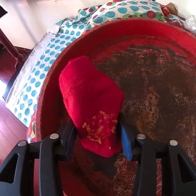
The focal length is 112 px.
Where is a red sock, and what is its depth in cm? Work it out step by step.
Position in the image: (90, 94)
Edge pixels: (69, 117), (123, 93)
Span in pixels = √((123 − 69)² + (117 − 93)²) = 59 px
Real span ≈ 5.6 cm
Distance = focal length × real span / span in pixels = 112 × 5.6 / 59 = 10.6 cm
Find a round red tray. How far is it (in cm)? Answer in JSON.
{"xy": [154, 27], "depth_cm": 17.9}
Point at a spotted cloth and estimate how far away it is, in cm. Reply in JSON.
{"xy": [66, 38], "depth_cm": 45.7}
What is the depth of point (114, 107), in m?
0.101
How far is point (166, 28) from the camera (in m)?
0.170
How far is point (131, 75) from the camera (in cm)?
16.1
